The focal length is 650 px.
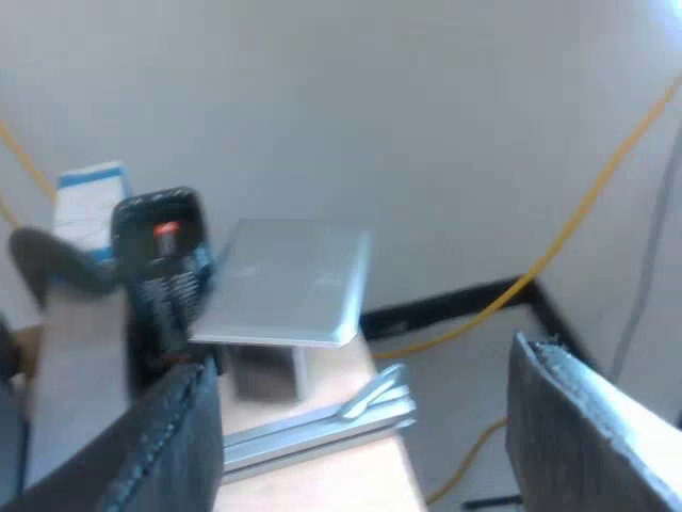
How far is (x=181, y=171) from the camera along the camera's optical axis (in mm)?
1101

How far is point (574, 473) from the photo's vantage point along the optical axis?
0.10 metres

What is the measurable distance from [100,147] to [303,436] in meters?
0.67

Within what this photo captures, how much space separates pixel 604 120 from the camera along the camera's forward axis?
49.65 inches

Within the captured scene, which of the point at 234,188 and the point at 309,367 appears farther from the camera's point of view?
the point at 234,188

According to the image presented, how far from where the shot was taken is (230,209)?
1.18 meters

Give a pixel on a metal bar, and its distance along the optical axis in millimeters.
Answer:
(320,421), 603 millimeters

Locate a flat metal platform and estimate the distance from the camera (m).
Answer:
(288, 283), 0.609 m

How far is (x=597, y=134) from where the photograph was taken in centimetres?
128.6

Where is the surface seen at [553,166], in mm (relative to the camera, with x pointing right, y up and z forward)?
(417, 207, 1344)

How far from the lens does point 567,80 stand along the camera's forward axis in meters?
1.20

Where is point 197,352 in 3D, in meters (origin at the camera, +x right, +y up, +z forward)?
(-0.153, -0.085, 0.651)

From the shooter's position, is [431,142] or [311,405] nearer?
[311,405]

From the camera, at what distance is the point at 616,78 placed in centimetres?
120.2

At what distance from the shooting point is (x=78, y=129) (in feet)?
3.33

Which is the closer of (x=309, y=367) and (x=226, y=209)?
(x=309, y=367)

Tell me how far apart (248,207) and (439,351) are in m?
0.77

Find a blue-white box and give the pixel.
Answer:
(91, 203)

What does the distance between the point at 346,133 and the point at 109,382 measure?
2.329ft

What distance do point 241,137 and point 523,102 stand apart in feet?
1.71
